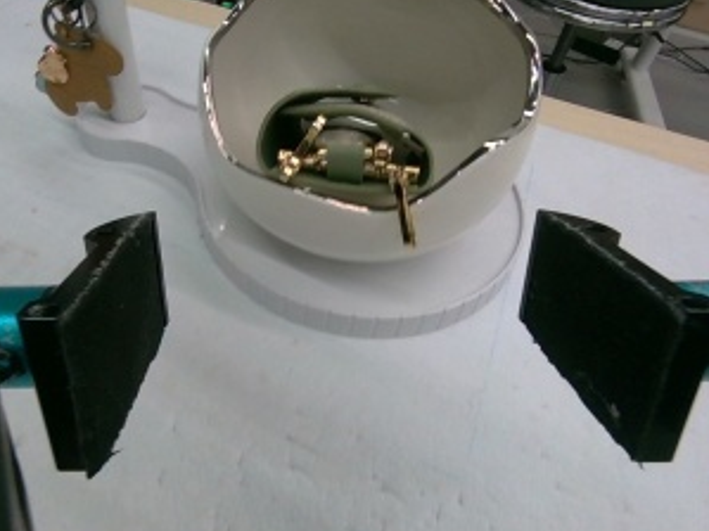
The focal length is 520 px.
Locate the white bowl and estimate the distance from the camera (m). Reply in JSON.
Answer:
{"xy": [359, 212], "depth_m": 0.176}

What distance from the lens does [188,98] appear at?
30.0 cm

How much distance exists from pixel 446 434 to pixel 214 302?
112 millimetres

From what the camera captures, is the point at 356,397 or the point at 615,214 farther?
the point at 615,214

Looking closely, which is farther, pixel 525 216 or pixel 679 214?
pixel 679 214

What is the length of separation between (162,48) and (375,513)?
338mm

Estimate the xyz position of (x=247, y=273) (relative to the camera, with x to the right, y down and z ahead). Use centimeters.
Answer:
(-4.7, 0.4, 22.4)

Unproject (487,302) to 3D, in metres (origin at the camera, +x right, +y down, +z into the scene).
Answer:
(0.061, 0.017, 0.248)

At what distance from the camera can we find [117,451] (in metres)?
0.177

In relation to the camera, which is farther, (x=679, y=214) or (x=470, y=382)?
(x=679, y=214)

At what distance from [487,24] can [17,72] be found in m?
0.300

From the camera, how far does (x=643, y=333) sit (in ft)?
0.273

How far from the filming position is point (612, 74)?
70.36 inches

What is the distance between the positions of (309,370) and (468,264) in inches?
3.62

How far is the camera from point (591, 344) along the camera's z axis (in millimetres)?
96

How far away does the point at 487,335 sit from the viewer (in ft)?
0.775

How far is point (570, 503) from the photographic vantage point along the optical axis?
0.629ft

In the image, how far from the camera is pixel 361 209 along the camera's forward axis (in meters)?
0.176
